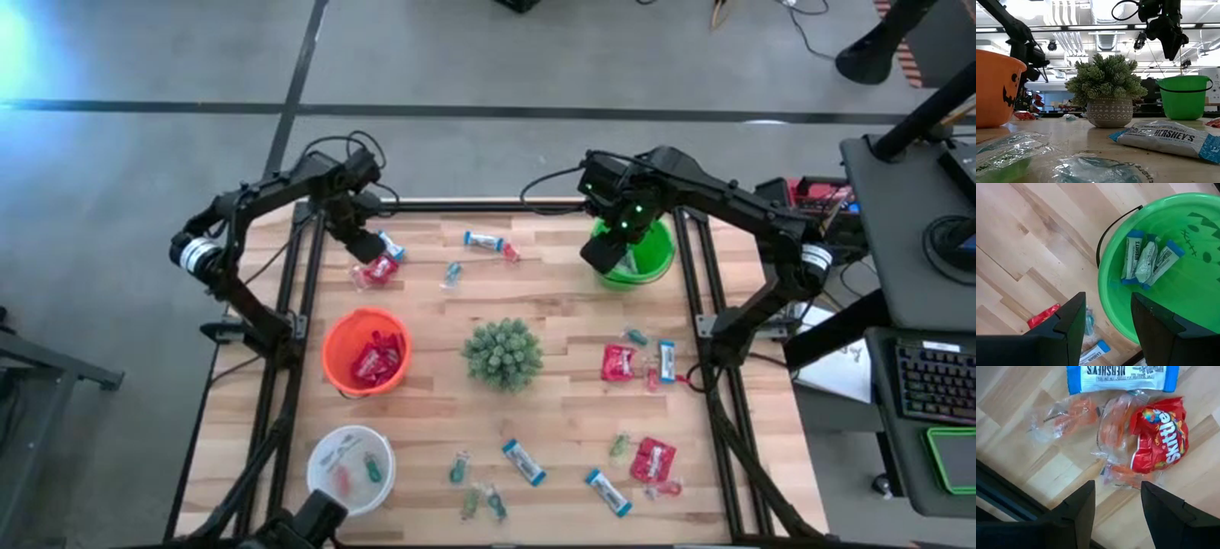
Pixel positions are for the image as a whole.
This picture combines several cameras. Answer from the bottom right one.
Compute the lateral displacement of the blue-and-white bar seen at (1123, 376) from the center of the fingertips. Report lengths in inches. right 0.2
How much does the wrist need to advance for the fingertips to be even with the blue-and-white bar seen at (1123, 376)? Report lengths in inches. 1.9
